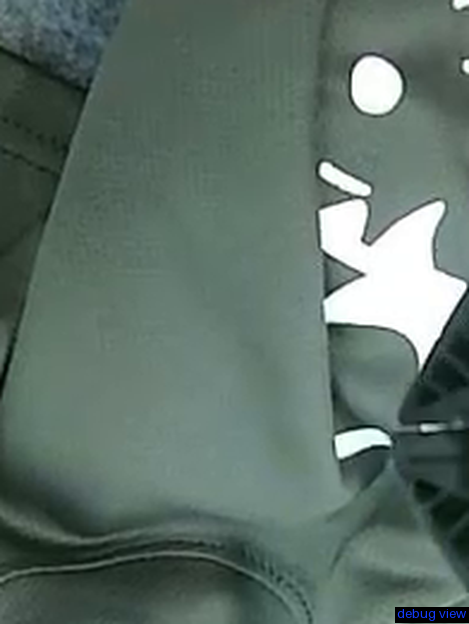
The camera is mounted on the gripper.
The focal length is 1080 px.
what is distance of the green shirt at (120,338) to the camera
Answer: The green shirt at (120,338) appears at a camera distance of 7.8 in.
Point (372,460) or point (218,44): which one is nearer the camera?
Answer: Looking at point (372,460) and point (218,44), what sits nearer the lens is point (218,44).
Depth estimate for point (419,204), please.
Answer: From the viewpoint of this photo, point (419,204) is 7.6 in away.
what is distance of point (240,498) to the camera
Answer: The scene depth at point (240,498) is 8.3 in.
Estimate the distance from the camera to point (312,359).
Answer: The camera is separated from point (312,359) by 7.8 in.
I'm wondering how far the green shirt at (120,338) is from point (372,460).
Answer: The distance from point (372,460) to the green shirt at (120,338) is 2.3 in.
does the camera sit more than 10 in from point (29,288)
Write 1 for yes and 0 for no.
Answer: 0
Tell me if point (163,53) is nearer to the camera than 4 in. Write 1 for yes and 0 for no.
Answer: 0
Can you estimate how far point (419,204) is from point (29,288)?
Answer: The Euclidean distance from point (29,288) to point (419,204) measures 2.8 in.
